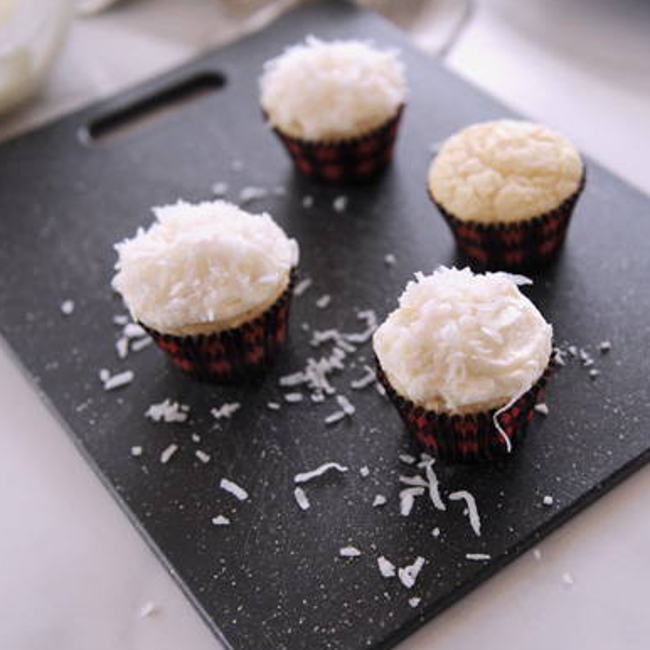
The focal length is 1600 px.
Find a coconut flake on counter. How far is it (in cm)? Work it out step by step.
Pixel: (319, 472)
Edges: (293, 479), (346, 467)
Size in pixels = sqrt((346 - 293)**2 + (479 - 467)**2) = 54 px
Physical size ~ 2.0 cm
Distance = focal length * physical size / size in pixels = 1600 * 2.0 / 54 = 59.3 cm
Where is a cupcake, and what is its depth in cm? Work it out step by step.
Pixel: (463, 362)
Edges: (457, 270), (472, 460)
Size in pixels = sqrt((472 - 457)**2 + (460 - 270)**2) = 191 px
Physical size ~ 6.6 cm
Distance = focal length * physical size / size in pixels = 1600 * 6.6 / 191 = 55.3 cm
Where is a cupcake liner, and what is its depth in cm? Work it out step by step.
Pixel: (467, 426)
Edges: (404, 425), (526, 425)
Size in pixels = 526 - 404 = 122 px
Physical size ~ 4.3 cm
Distance = focal length * physical size / size in pixels = 1600 * 4.3 / 122 = 56.4 cm
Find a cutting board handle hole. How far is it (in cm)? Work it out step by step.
Pixel: (152, 106)
Edges: (79, 137), (224, 76)
Size in pixels = sqrt((224 - 79)**2 + (137 - 76)**2) = 157 px
Physical size ~ 7.7 cm
Distance = focal length * physical size / size in pixels = 1600 * 7.7 / 157 = 78.5 cm
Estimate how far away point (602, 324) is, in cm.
62.3
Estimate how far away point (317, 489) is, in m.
0.584
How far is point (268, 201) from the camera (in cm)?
70.7
